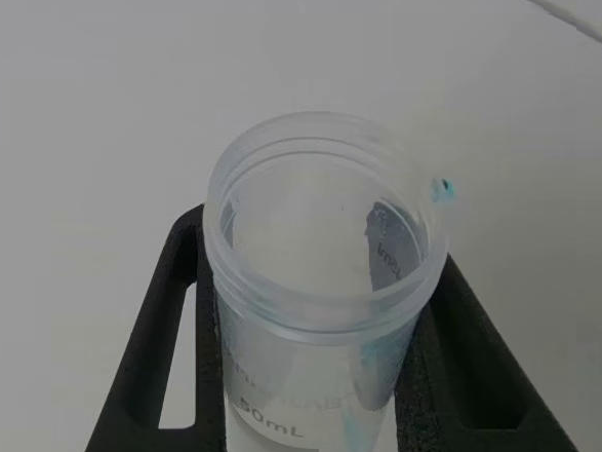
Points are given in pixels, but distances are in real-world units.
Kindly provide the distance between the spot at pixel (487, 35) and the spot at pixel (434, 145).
About 2.8 in.
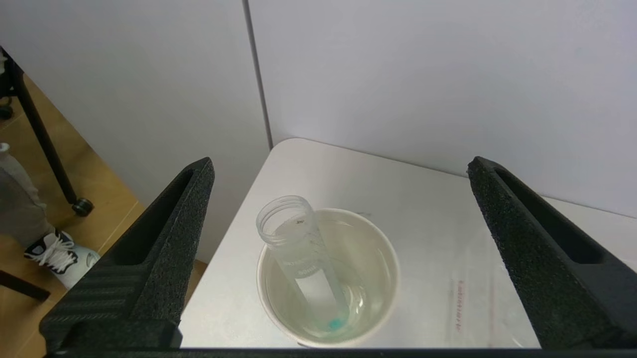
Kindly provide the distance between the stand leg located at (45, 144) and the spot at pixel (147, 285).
About 51.9 in.
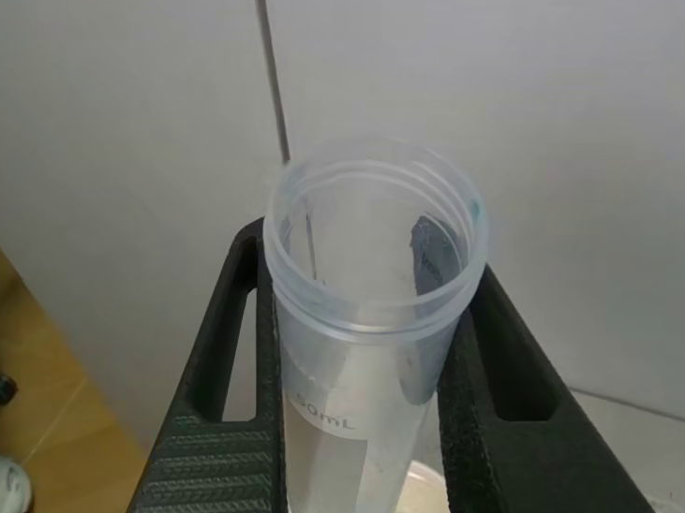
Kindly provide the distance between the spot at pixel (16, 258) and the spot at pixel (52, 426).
About 28.4 in.
